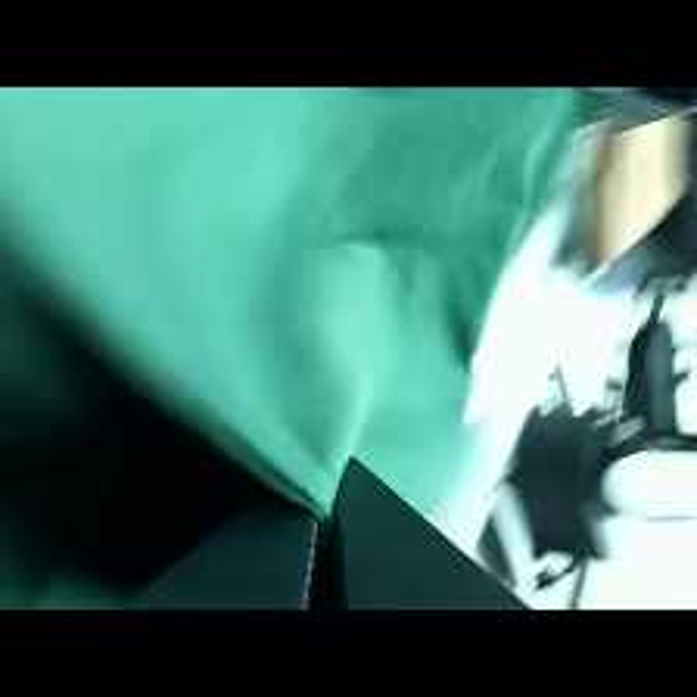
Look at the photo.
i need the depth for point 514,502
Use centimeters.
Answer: 67.6 cm
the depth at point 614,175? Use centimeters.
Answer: 76.7 cm
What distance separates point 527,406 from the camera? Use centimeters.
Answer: 69.7 cm
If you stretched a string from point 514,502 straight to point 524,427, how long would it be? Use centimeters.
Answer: 6.8 cm
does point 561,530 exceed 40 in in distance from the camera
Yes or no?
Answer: No
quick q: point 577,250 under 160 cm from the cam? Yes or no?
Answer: Yes
